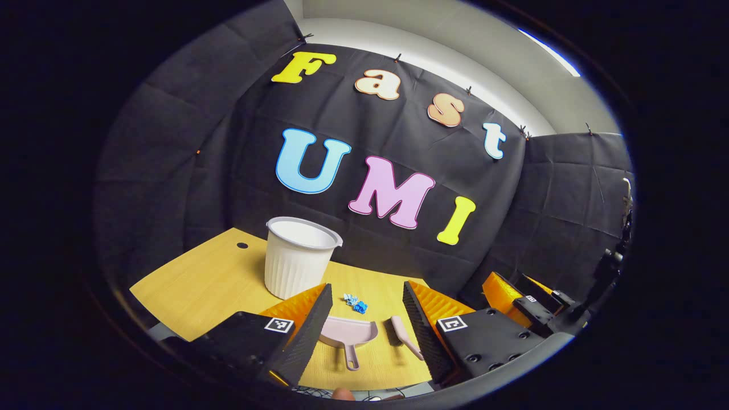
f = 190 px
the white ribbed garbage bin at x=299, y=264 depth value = 45 centimetres
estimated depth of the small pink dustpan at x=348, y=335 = 39 centimetres
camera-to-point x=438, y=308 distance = 9 centimetres
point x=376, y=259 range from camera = 87 centimetres
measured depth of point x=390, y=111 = 81 centimetres
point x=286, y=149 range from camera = 77 centimetres
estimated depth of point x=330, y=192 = 83 centimetres
